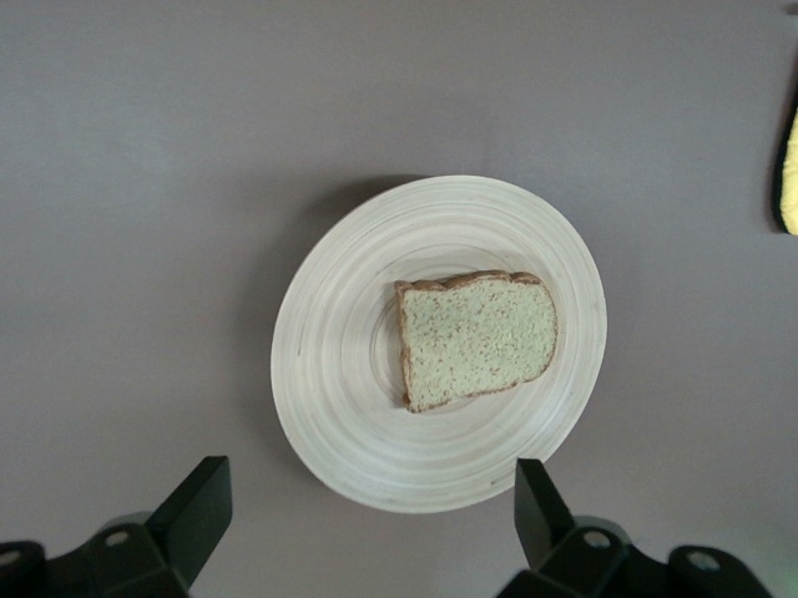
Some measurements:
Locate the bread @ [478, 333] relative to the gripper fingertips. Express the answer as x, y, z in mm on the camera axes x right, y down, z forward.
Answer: (77, -37, 262)
